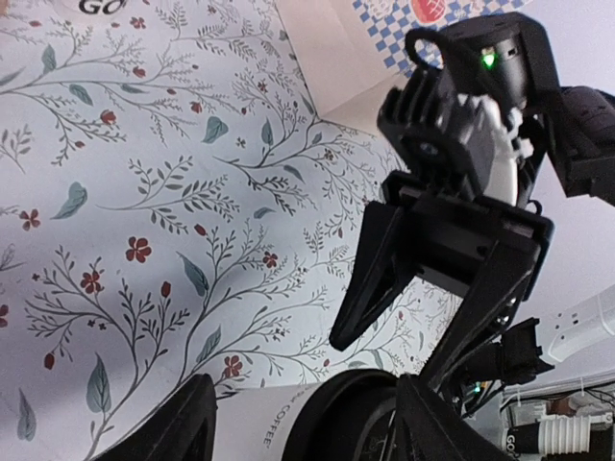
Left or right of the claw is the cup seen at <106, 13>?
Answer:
Left.
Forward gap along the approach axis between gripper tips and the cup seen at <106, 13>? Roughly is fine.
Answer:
Approximately 17 centimeters.
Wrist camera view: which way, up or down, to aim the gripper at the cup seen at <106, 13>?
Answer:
Up.
